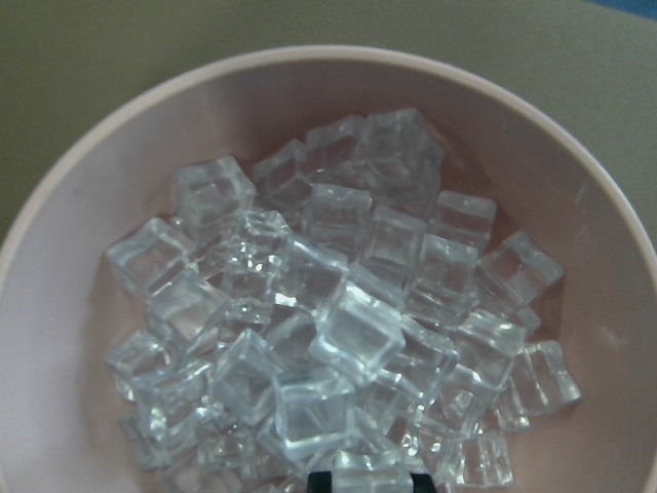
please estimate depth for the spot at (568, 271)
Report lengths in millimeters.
167 mm.
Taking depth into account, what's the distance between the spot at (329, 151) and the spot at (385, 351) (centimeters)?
7.3 cm.
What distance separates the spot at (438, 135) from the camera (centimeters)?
15.8 cm.
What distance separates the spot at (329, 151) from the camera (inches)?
6.7 in.
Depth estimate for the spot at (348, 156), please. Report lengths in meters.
0.168 m.
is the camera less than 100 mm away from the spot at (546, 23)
No.
